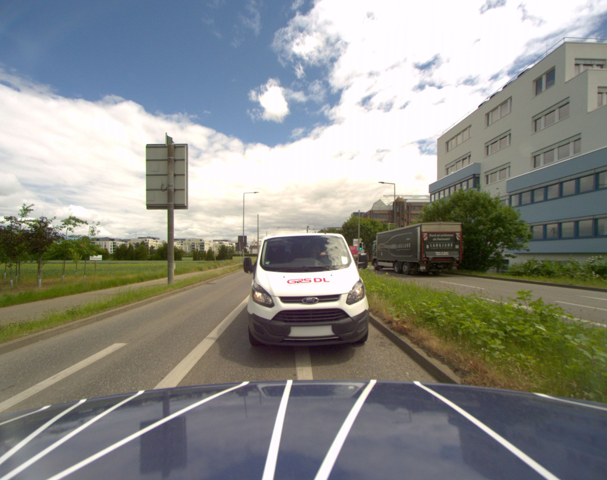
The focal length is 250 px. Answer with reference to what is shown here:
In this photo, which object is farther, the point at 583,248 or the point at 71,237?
the point at 583,248

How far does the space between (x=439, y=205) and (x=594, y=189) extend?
13.3 meters

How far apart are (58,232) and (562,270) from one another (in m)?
35.0

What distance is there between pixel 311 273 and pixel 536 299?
9.43m

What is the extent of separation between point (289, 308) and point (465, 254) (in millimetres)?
15154

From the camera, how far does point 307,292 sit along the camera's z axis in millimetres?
3474

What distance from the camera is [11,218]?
15817mm

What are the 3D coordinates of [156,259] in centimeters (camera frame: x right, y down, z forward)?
(-4175, 557, 6722)

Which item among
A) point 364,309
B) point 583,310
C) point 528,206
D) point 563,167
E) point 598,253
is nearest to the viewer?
point 364,309

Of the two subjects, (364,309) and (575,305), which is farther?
(575,305)

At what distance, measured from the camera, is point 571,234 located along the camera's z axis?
23.5m

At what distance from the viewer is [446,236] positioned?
14.9 meters

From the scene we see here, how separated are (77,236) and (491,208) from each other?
30185mm

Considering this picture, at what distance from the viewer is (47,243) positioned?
15.7 metres

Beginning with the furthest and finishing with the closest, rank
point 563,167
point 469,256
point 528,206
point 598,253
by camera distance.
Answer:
point 528,206 > point 563,167 > point 598,253 > point 469,256

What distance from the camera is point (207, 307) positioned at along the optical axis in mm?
7665

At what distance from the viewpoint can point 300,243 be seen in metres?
4.71

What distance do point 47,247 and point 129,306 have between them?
14988 millimetres

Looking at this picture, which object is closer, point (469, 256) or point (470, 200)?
point (469, 256)

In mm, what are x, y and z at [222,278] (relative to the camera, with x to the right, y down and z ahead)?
(-5710, 2680, 16833)

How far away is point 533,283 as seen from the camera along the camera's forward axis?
12222 mm

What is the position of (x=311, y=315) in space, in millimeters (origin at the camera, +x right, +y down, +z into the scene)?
(100, 995, 3185)

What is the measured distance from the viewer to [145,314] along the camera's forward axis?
22.7 feet
